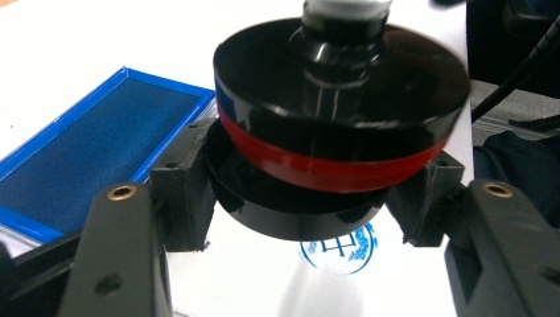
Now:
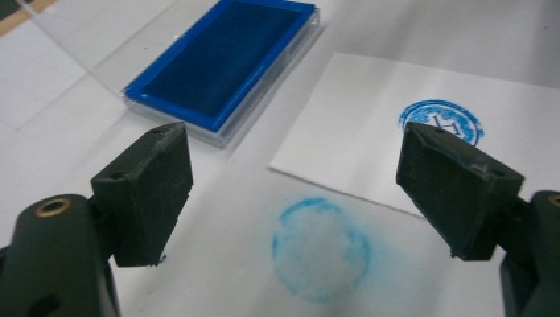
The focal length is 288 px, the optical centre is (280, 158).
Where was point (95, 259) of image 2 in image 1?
on the gripper
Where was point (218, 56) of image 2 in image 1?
[98, 148]
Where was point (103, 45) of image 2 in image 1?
out of view
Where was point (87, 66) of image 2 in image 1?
out of view
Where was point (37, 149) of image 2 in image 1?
out of view
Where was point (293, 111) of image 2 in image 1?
hidden
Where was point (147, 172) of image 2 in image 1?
on the gripper
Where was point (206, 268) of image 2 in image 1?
out of view
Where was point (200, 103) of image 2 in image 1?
[63, 216]
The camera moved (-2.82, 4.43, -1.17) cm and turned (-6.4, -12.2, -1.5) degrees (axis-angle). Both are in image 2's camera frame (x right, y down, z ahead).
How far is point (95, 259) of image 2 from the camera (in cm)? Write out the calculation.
In image 1: it moves with the camera, so can't triangulate
Depth ≈ 5.3 cm
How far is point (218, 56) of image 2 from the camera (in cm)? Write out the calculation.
In image 1: (98, 148)
Lens distortion: small
Without the rotation = (98, 148) rotated by (6.4, 12.2, 1.5) degrees = (174, 114)
Disparity in y = 114 − 56 = 58 px
Pixels from centre = 114 − 158 = -44 px
Depth = (focal length × move down − pixels from centre × move ahead) ÷ disparity = (288 × 4.43 − (-44) × (-1.17)) ÷ 58 = (1275.84 − 51.48) ÷ 58 = 1224.36 ÷ 58 = 21.1 cm
